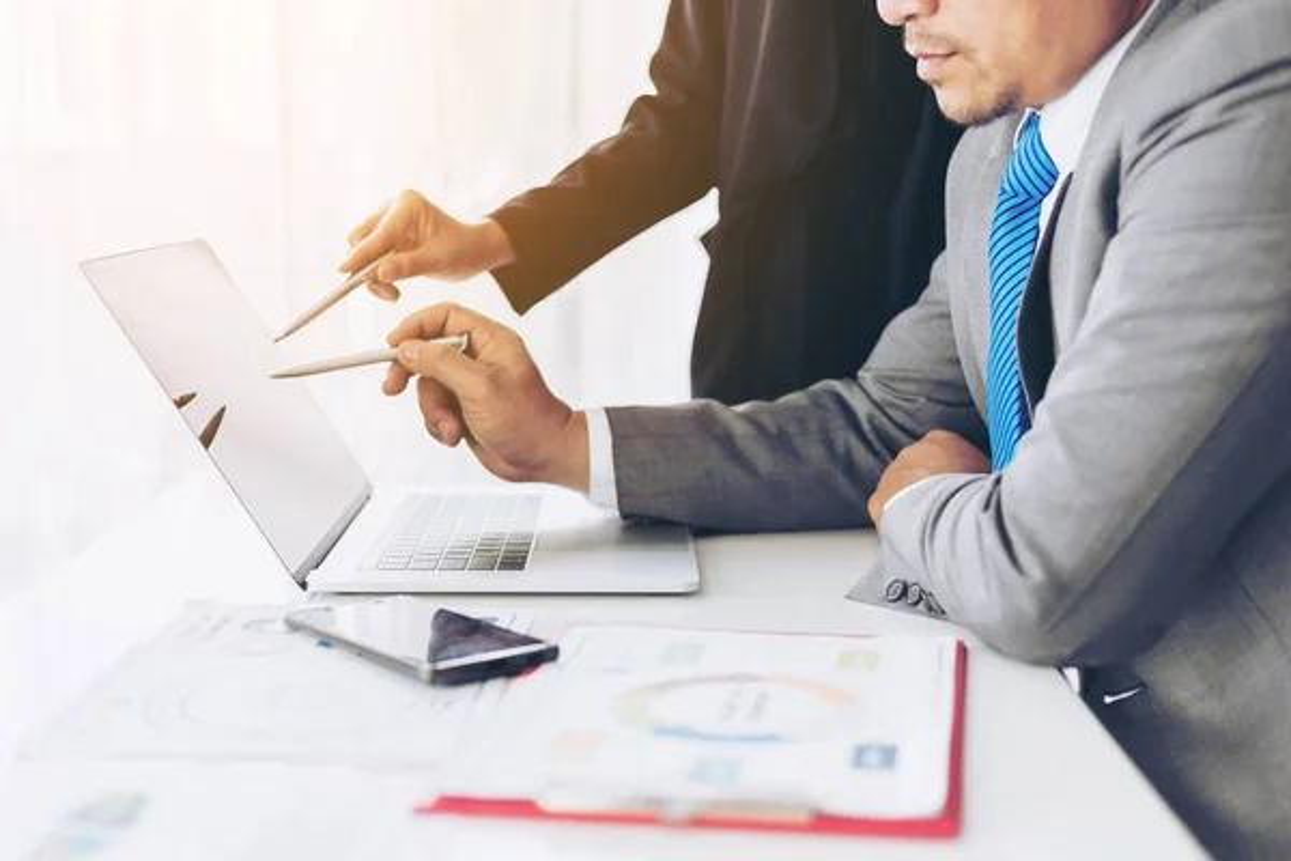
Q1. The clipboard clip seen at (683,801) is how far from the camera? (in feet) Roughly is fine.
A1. 4

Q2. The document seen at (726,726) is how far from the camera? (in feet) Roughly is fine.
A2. 4

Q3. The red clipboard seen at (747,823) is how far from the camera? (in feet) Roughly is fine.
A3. 4

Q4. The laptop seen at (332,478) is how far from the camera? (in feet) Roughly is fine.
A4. 5

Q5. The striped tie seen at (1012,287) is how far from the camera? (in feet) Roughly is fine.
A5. 5

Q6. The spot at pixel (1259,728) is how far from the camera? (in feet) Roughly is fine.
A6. 4

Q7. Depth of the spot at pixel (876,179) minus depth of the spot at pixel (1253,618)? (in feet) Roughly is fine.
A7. 2

